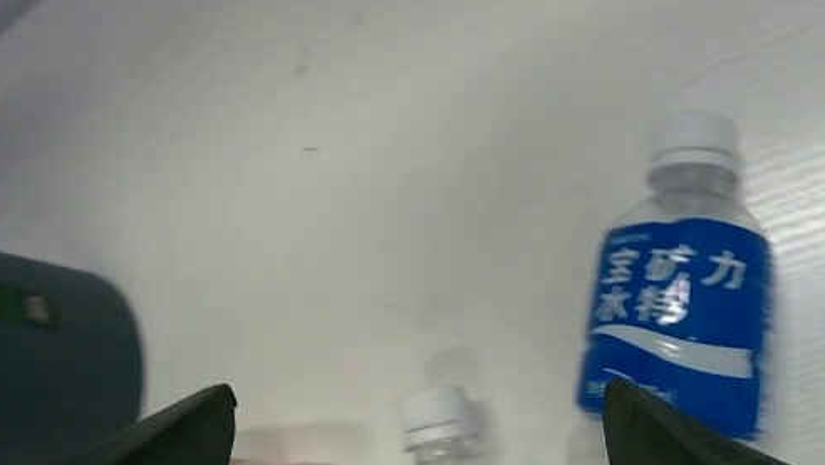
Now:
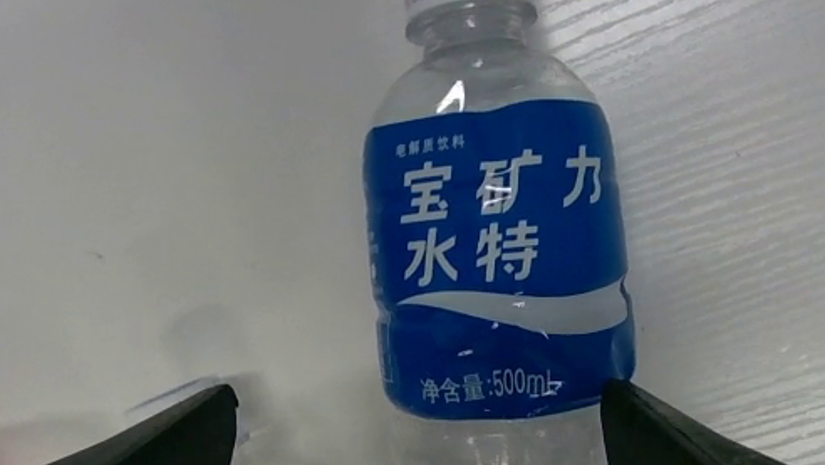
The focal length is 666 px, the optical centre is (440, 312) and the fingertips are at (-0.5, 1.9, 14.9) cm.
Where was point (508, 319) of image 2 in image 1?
[649, 349]
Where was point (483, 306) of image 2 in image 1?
[633, 336]
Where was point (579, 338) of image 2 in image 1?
[697, 373]
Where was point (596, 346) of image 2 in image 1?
[714, 388]
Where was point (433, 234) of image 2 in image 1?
[615, 289]
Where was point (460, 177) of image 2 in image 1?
[642, 258]
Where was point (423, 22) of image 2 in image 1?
[657, 174]
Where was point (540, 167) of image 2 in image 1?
[694, 257]
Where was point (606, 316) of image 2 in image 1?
[725, 366]
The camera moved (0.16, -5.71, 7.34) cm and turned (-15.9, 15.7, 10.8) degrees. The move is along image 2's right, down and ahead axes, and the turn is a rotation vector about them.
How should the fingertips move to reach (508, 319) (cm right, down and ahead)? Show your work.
In image 1: (649, 349)
Lens distortion: small
With the camera's turn undone = (649, 349) rotated by (15.9, -15.7, -10.8) degrees = (449, 142)
Disparity in y = 142 - 319 = -177 px
Pixels from centre = 142 - 312 = -170 px
Depth = (focal length * move down - pixels from centre * move ahead) / disparity = (666 * (-5.71) - (-170) * 7.34) / (-177) = (-3802.86 - (-1247.8)) / (-177) = -2555.06 / (-177) = 14.4 cm
Right of the camera = (x - centre x) * depth / focal length = (508 - 440) * 14.4 / 666 = 1.5 cm
Down from the camera = (y - centre y) * depth / focal length = (319 - 312) * 14.4 / 666 = 0.2 cm
Offset = (right, down, depth) - fingertips = (1.5, 0.2, 14.4) - (-0.5, 1.9, 14.9) = (2.0, -1.7, -0.5) cm
Between the fingers? maybe
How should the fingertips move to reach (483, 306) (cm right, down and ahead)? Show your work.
In image 1: (633, 336)
Lens distortion: small
With the camera's turn undone = (633, 336) rotated by (15.9, -15.7, -10.8) degrees = (432, 131)
Disparity in y = 131 - 306 = -175 px
Pixels from centre = 131 - 312 = -181 px
Depth = (focal length * move down - pixels from centre * move ahead) / disparity = (666 * (-5.71) - (-181) * 7.34) / (-175) = (-3802.86 - (-1328.54)) / (-175) = -2474.32 / (-175) = 14.1 cm
Right of the camera = (x - centre x) * depth / focal length = (483 - 440) * 14.1 / 666 = 0.9 cm
Down from the camera = (y - centre y) * depth / focal length = (306 - 312) * 14.1 / 666 = -0.1 cm
Offset = (right, down, depth) - fingertips = (0.9, -0.1, 14.1) - (-0.5, 1.9, 14.9) = (1.4, -2.0, -0.8) cm
Between the fingers? no
